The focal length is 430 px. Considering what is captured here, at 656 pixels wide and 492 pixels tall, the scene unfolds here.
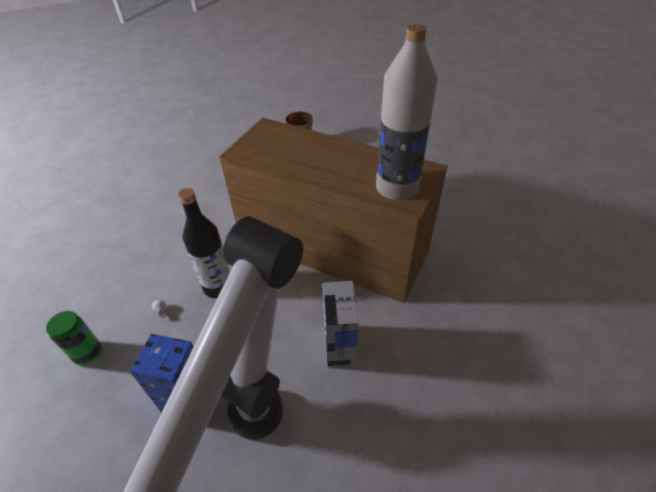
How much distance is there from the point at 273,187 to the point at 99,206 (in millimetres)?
647

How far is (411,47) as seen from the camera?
0.67 m

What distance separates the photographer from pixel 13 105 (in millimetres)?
1709

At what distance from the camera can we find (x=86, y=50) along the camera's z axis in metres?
2.04

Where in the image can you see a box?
(340, 323)

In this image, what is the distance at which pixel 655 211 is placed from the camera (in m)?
1.22

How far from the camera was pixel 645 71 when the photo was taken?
1779 mm

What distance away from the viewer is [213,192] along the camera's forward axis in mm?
1321

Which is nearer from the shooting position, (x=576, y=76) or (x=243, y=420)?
(x=243, y=420)

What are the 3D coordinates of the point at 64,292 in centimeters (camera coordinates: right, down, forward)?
(-65.2, 11.5, 107.3)

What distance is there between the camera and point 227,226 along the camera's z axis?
1.22 meters

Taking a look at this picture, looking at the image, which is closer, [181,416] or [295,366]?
[181,416]

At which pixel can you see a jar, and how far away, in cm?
[74, 337], 86.7 cm

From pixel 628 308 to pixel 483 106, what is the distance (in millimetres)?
916

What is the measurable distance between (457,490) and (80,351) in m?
0.78

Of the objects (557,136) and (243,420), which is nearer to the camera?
(243,420)

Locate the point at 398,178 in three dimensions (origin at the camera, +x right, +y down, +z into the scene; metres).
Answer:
(0.133, -0.128, 0.826)

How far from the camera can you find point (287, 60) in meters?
1.92

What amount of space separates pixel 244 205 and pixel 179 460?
628 mm

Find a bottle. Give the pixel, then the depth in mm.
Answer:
(406, 117), 729 mm
